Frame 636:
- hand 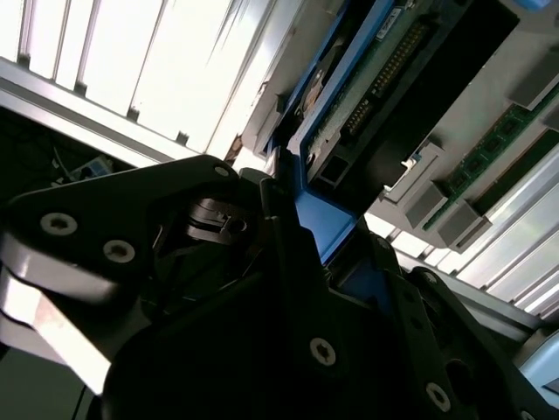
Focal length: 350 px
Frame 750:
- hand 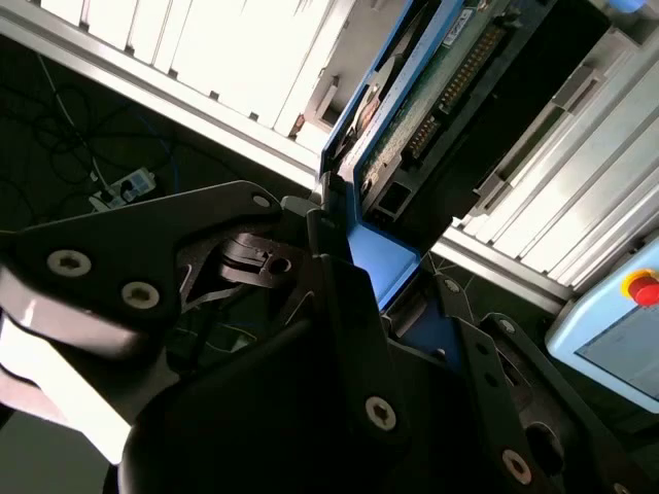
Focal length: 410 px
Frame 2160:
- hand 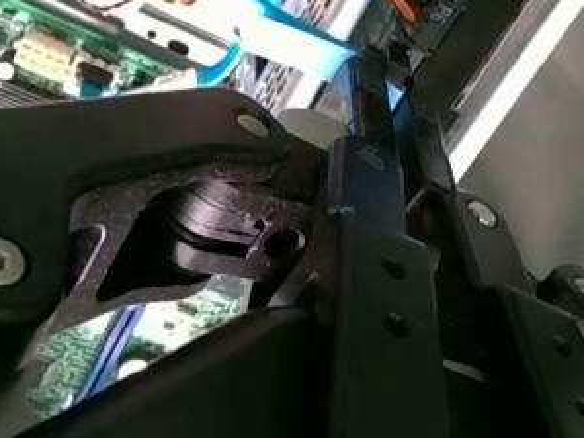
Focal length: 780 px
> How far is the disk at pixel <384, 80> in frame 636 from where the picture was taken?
Estimated at 11.1 cm.
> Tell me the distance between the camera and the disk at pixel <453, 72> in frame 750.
It's 11.7 cm away.
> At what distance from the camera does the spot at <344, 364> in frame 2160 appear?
I'd estimate 7.5 cm.
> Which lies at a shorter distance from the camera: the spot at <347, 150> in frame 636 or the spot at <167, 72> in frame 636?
the spot at <347, 150> in frame 636
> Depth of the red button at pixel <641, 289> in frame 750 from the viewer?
Depth: 40.0 cm.
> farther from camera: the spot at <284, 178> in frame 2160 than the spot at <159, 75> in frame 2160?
No
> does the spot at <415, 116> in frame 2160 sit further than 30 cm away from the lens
No
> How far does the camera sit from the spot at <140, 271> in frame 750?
That's 7.3 cm.
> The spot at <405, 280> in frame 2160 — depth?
The depth is 9.1 cm.
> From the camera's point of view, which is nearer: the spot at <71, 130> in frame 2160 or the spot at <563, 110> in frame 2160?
Closer: the spot at <71, 130> in frame 2160
